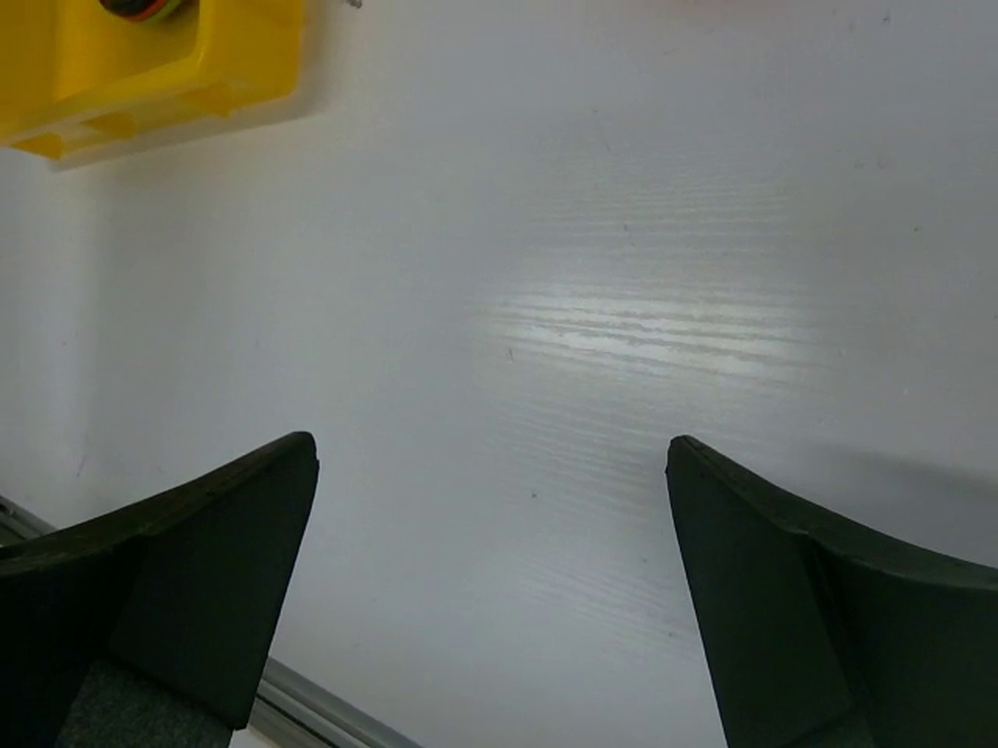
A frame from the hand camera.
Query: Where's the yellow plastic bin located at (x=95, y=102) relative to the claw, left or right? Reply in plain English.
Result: Left, judging by the image.
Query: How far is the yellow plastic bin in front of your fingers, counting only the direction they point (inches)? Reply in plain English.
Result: Around 11.1 in to go.
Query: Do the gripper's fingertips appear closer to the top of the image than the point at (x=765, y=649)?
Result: Yes.
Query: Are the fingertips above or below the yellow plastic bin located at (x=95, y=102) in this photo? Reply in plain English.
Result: The fingertips appear below the yellow plastic bin located at (x=95, y=102) in the photo.
